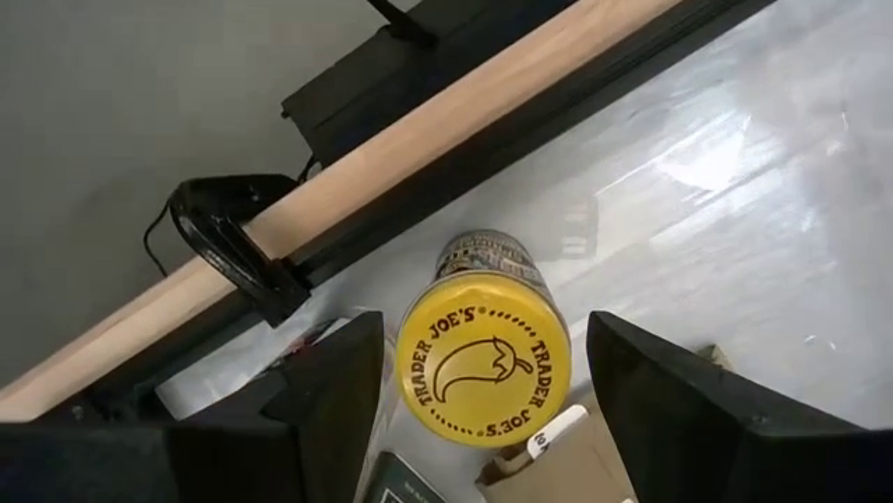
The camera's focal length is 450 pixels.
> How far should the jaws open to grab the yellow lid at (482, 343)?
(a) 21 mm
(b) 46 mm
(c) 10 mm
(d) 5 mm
b
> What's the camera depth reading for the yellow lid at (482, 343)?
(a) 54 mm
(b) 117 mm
b
